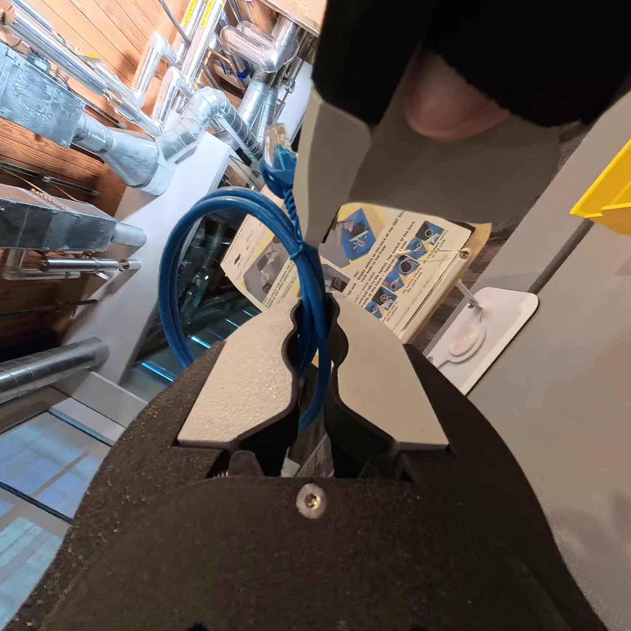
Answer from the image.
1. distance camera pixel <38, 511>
214.1 cm
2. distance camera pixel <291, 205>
11.3 cm
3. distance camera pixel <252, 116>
304.6 cm
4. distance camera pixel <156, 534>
4.5 cm
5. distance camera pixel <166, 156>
242.5 cm
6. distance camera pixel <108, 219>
218.5 cm
